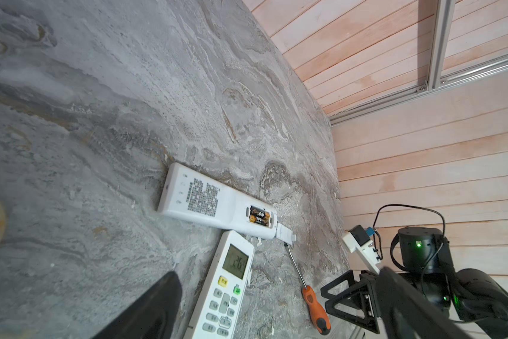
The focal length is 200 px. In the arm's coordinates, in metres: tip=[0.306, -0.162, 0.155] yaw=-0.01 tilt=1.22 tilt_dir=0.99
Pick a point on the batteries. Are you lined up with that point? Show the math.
Batteries: at (260, 216)
Spot straight below the gripper: (129, 277)
Offset right in the picture ≈ 0.144 m
Offset up in the picture ≈ 0.070 m
Picture right, in the arm's axes = (cos(yaw), sin(yaw)) = (cos(-0.01), sin(-0.01)) = (1.000, -0.010)
Picture up, in the arm's axes = (-sin(yaw), cos(yaw)) = (0.010, 1.000)
Move = offset right × picture right + offset up × picture up = 0.144 × (1.000, -0.010) + 0.070 × (0.010, 1.000) = (0.145, 0.069) m
Target = tip + move = (0.306, -0.162) + (0.145, 0.069) = (0.451, -0.093) m
Length of the move = √(0.145² + 0.069²) = 0.161 m
Lined up (within 0.02 m)? 0.161 ≥ 0.02, so no
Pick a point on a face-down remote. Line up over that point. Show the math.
Face-down remote: at (202, 198)
Spot straight below the gripper: (129, 277)
Offset right in the picture ≈ 0.042 m
Offset up in the picture ≈ 0.070 m
Picture right, in the arm's axes = (cos(yaw), sin(yaw)) = (cos(-0.01), sin(-0.01)) = (1.000, -0.010)
Picture up, in the arm's axes = (-sin(yaw), cos(yaw)) = (0.010, 1.000)
Move = offset right × picture right + offset up × picture up = 0.042 × (1.000, -0.010) + 0.070 × (0.010, 1.000) = (0.043, 0.070) m
Target = tip + move = (0.306, -0.162) + (0.043, 0.070) = (0.349, -0.092) m
Length of the move = √(0.043² + 0.070²) = 0.082 m
Lined up to begin with (within 0.02 m)? 0.082 ≥ 0.02, so no
